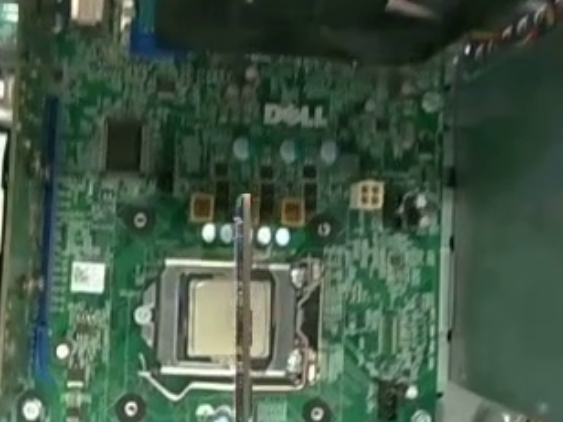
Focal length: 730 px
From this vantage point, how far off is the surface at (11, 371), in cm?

22.5 cm or so.

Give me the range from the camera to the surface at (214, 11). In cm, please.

The depth is 22.3 cm.

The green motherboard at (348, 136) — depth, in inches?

Roughly 12.1 in from the viewpoint.

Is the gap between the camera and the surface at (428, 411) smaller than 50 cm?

yes

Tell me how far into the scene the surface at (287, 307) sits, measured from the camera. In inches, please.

I'd estimate 11.5 in.

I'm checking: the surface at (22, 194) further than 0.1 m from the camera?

yes

